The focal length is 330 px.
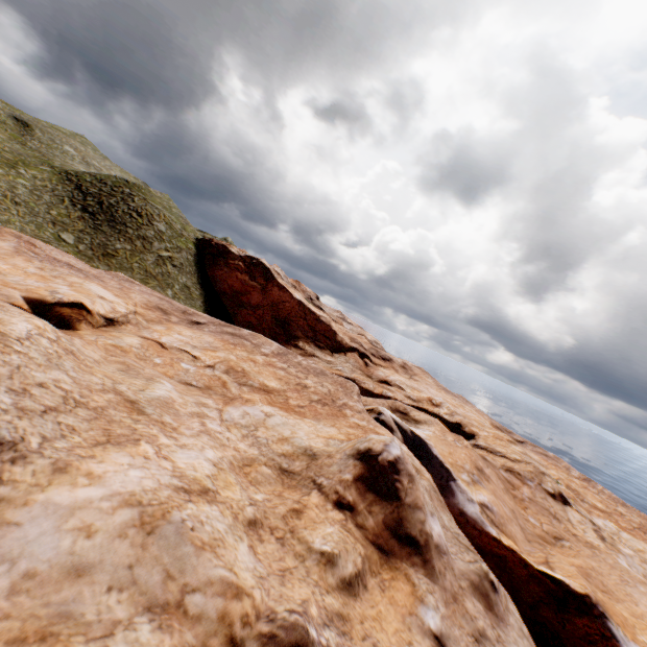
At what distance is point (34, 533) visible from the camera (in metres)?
6.80

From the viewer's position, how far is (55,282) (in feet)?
67.2

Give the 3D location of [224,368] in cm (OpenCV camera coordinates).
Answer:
(-650, 302, 2190)

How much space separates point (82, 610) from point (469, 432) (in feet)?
113

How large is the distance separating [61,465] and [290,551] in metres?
6.90

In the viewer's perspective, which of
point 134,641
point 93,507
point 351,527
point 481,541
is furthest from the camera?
point 481,541

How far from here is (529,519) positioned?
24.4 m

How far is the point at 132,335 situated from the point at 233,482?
12.9 metres

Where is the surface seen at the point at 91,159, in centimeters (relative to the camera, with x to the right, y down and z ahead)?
(-4392, -3097, 6307)

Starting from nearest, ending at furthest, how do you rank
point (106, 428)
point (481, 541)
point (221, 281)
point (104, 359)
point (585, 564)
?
point (106, 428) < point (104, 359) < point (481, 541) < point (585, 564) < point (221, 281)

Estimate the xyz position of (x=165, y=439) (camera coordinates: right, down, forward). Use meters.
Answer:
(-5.68, 4.19, 11.91)

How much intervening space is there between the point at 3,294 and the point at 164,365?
812 cm

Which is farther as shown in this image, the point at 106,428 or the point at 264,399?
the point at 264,399

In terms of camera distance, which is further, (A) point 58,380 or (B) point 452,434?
(B) point 452,434

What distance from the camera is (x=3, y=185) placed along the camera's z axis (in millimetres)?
30434

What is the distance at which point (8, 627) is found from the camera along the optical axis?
535cm

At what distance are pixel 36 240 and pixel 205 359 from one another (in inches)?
662

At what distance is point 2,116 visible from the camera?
53508 millimetres

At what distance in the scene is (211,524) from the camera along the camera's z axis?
30.1ft

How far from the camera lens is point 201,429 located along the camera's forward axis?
14.3m

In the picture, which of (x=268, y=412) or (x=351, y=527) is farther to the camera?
(x=268, y=412)

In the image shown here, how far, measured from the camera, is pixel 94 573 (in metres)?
6.71

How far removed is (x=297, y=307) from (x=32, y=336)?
31.6 m
